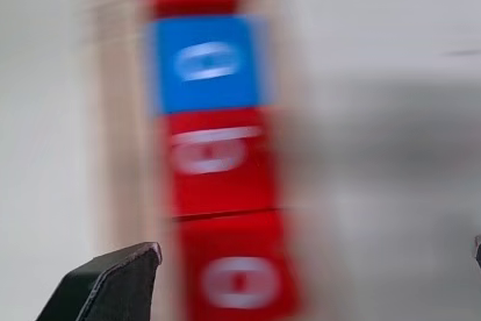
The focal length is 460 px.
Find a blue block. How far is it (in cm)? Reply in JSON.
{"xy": [207, 57], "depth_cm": 14.2}
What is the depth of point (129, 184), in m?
0.139
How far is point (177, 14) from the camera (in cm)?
14.4
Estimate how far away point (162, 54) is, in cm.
14.1
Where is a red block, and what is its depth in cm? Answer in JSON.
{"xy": [241, 284], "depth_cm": 12.6}
